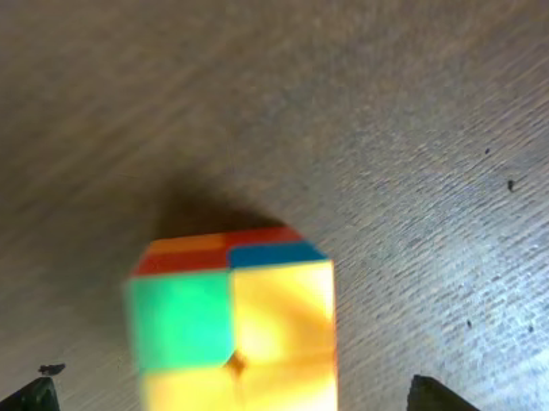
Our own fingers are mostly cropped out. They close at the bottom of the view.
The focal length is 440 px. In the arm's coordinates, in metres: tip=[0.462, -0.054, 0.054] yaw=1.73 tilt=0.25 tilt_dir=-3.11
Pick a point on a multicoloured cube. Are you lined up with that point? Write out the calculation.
Multicoloured cube: at (230, 292)
Going straight down, the gripper lands at: (219, 373)
Offset right in the picture: about 0.002 m
Offset up in the picture: about 0.021 m
Picture right, in the arm's axes = (cos(yaw), sin(yaw)) = (cos(1.73), sin(1.73)) = (-0.159, 0.987)
Picture up, in the arm's axes = (-sin(yaw), cos(yaw)) = (-0.987, -0.159)
Move = offset right * picture right + offset up * picture up = 0.002 * (-0.159, 0.987) + 0.021 * (-0.987, -0.159) = (-0.021, -0.001) m
New position = tip + move = (0.462, -0.054) + (-0.021, -0.001) = (0.441, -0.055) m
Distance to move = sqrt((-0.021)^2 + (-0.001)^2) = 0.021 m
Lined up (within 0.02 m)? 0.021 >= 0.02, so no
